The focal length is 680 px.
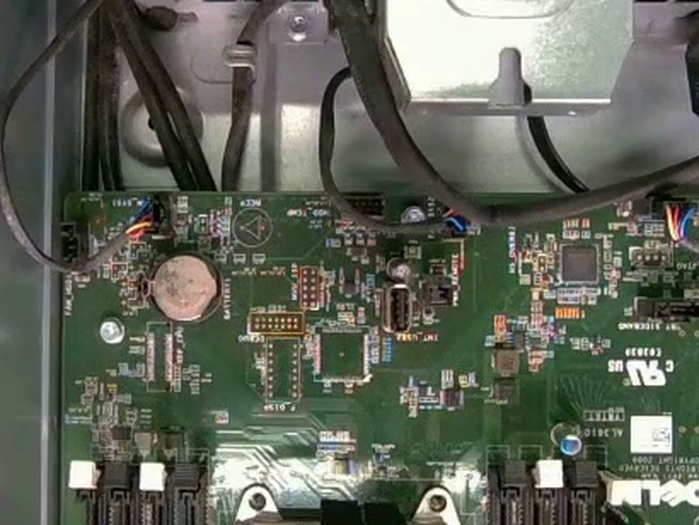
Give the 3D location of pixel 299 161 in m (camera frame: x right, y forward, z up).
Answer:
(-0.017, 0.225, 0.034)

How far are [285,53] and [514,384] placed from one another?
0.130 meters

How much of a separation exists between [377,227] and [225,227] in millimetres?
47

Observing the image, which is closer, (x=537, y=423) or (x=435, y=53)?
(x=435, y=53)

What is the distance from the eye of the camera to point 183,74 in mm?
226

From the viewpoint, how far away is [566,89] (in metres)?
0.132

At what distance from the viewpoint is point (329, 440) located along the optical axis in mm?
211

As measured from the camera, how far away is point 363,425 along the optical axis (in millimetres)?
212

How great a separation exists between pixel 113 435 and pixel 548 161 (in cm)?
16.2

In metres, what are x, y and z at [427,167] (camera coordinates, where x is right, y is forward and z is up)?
(0.018, 0.158, 0.022)

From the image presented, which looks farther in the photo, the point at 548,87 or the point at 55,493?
the point at 55,493

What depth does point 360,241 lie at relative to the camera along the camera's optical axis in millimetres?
212

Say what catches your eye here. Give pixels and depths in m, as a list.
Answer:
- green motherboard (326, 338): 0.211 m

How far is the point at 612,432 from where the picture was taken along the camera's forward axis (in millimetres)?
215

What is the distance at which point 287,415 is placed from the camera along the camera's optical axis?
8.29 inches

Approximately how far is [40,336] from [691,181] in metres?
0.212

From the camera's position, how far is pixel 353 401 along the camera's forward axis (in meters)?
0.212
